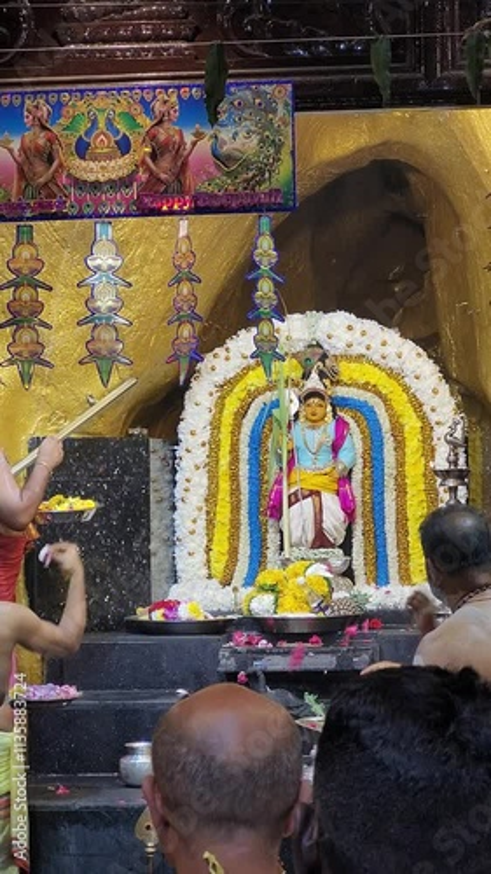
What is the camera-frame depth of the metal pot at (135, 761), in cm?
680.5
